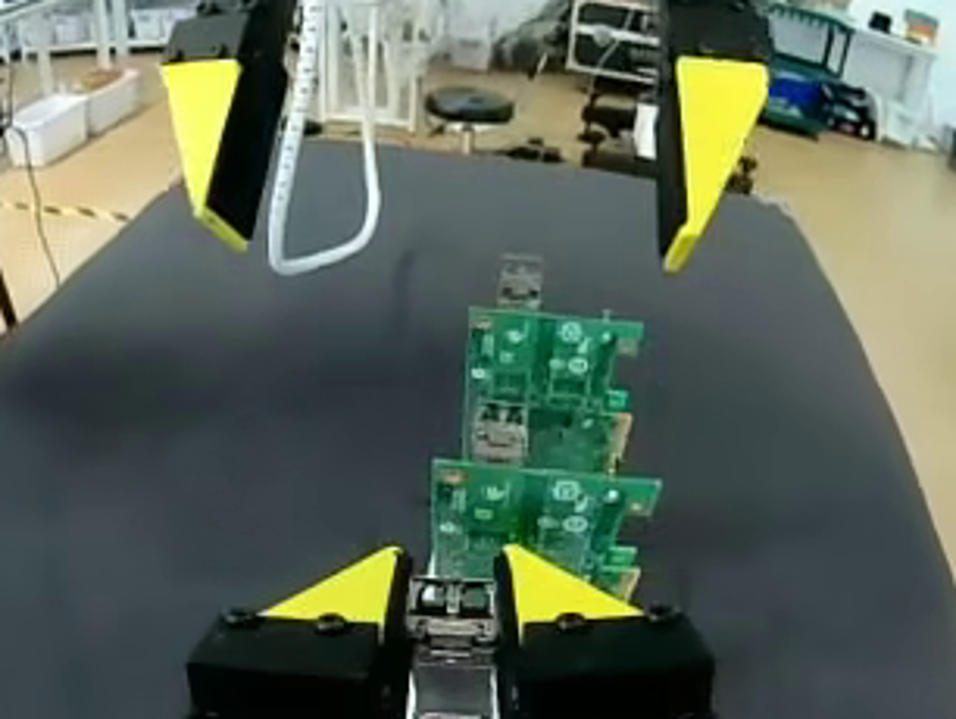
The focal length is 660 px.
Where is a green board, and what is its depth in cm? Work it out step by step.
Pixel: (488, 507)
Opposite edges: (434, 518), (617, 536)
Apparent span = sqrt((617 - 434)^2 + (536 - 518)^2) = 184 px
Real span: about 5.7 cm
Depth = focal length * real span / apparent span = 660 * 5.7 / 184 = 20.4 cm
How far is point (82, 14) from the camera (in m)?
3.987
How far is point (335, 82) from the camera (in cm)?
296.8
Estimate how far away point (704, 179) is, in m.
0.108
